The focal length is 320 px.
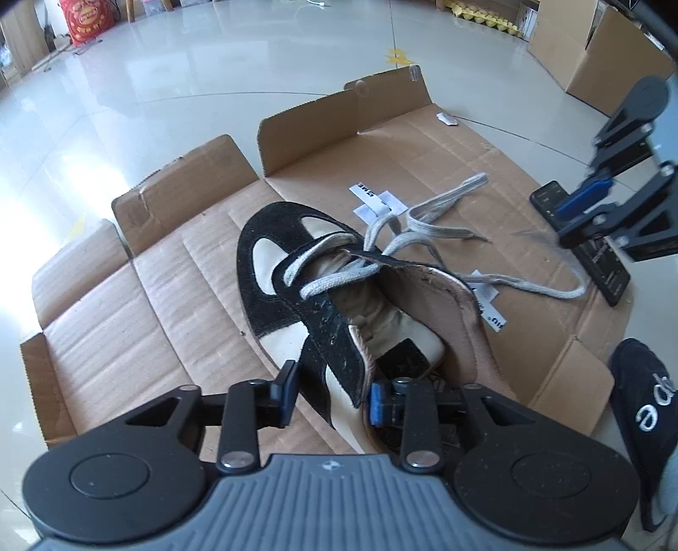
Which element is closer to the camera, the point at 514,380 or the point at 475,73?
the point at 514,380

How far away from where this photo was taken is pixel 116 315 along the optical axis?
0.227m

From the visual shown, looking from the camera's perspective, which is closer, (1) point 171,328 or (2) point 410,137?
(1) point 171,328

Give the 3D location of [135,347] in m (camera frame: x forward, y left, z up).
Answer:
(0.217, 0.157, -0.045)

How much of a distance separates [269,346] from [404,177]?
0.734ft

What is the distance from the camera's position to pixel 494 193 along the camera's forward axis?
30.5 centimetres

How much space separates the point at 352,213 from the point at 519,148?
0.980 ft

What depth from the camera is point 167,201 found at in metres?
0.262

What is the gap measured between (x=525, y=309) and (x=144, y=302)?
0.333m

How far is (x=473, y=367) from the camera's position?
161 millimetres

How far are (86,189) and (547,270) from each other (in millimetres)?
552

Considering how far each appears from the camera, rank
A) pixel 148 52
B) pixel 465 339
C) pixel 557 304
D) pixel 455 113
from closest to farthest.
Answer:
pixel 465 339 < pixel 557 304 < pixel 455 113 < pixel 148 52

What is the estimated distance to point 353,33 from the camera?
53.3 centimetres

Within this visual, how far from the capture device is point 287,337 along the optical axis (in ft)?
0.561

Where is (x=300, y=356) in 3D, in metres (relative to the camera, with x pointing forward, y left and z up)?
(0.163, 0.016, -0.034)

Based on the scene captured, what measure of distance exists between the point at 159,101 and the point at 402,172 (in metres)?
0.409

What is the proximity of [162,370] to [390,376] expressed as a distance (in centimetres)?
16.8

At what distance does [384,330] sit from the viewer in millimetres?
180

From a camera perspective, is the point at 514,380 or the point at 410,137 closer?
the point at 514,380

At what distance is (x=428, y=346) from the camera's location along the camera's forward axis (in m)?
0.174

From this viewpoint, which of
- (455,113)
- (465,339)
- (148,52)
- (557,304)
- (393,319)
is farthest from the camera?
(148,52)

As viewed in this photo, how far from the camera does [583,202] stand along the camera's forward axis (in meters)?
0.152

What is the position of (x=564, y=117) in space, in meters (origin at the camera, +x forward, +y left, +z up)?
(0.444, -0.489, 0.364)
